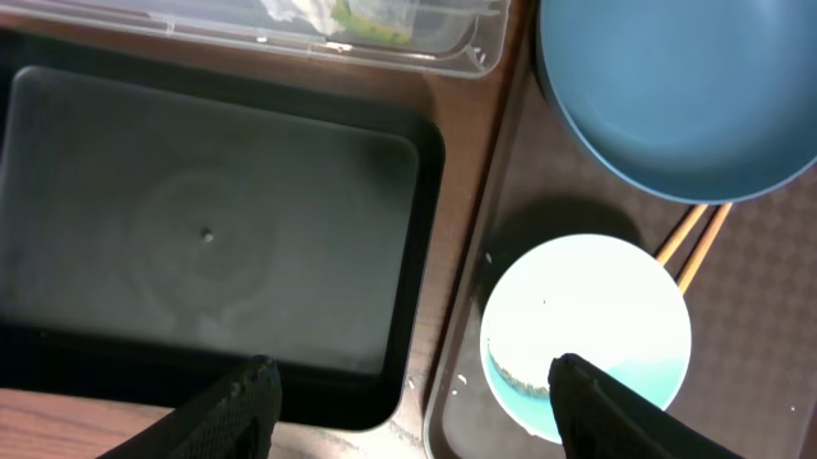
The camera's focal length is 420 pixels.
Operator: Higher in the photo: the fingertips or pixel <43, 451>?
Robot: The fingertips.
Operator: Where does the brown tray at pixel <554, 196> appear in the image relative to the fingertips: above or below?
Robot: Above.
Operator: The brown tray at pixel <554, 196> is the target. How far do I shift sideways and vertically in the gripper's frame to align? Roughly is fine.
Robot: Right by 10 cm and down by 3 cm.
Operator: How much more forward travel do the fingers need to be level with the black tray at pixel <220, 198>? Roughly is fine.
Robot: Approx. 18 cm.
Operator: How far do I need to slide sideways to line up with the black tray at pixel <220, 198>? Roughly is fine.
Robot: Left by 12 cm.
